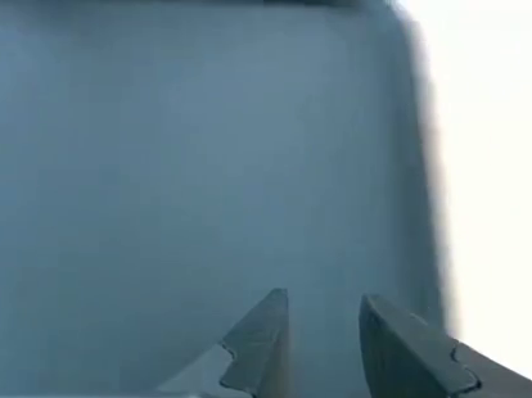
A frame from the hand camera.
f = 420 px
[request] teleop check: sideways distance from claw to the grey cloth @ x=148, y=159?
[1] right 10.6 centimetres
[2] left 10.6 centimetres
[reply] 2
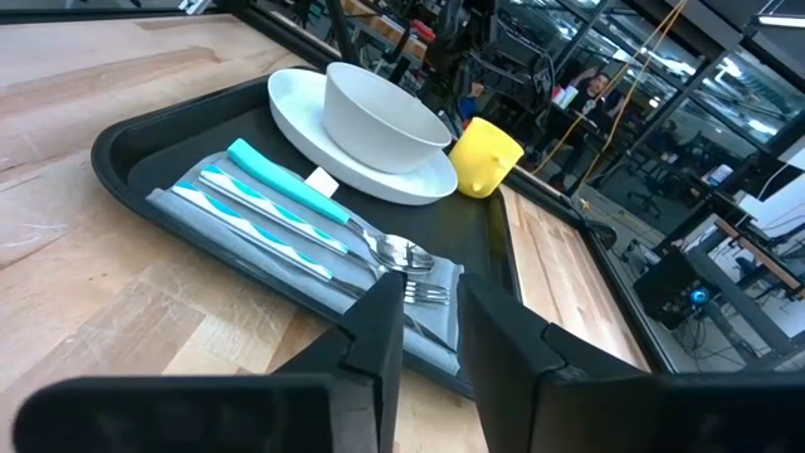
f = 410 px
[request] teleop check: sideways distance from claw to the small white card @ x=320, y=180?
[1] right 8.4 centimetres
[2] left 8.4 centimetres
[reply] 2
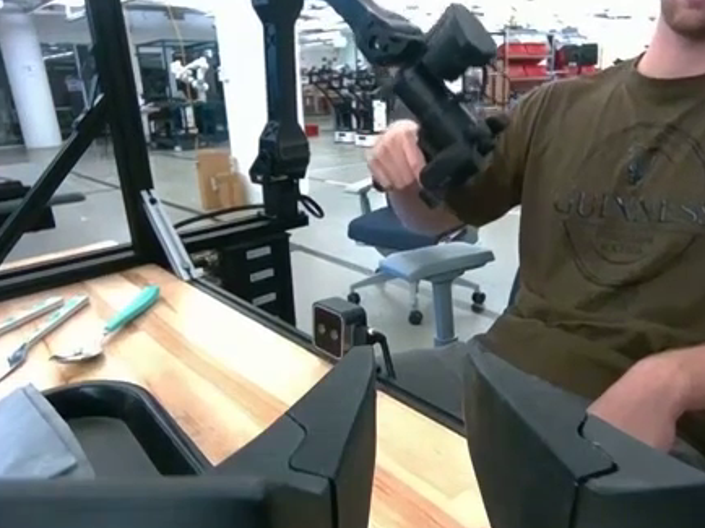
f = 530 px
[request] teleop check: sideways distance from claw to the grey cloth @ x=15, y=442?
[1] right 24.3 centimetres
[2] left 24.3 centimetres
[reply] 2
